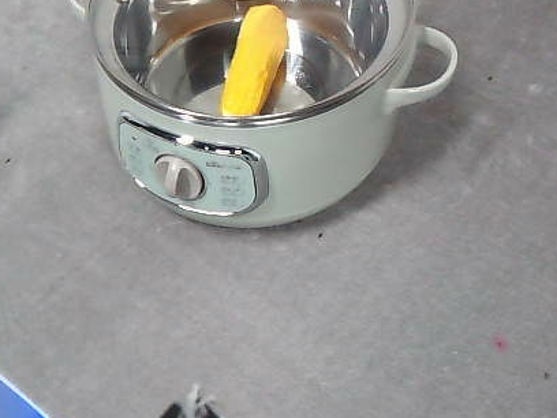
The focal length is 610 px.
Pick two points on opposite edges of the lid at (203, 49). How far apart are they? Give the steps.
Real size ≈ 20.8 cm
Endpoints: (97, 49), (400, 49)
Size in the image = 400 - 97 = 303 px
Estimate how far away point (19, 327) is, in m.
0.487
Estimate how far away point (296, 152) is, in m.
0.411
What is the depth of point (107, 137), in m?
0.573
